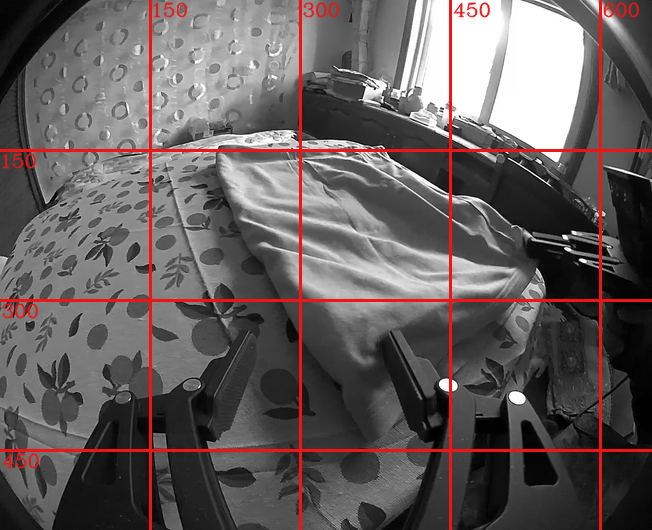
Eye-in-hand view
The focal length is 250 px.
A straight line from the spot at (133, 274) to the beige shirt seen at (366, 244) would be 19 centimetres long.
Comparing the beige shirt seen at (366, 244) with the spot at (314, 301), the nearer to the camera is the spot at (314, 301).
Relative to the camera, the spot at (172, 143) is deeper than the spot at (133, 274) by 136 centimetres.
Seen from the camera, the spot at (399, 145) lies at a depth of 134 centimetres.
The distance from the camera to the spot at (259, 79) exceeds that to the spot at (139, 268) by 138 centimetres.
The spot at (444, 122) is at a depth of 126 centimetres.
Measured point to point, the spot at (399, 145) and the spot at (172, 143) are 165 centimetres apart.
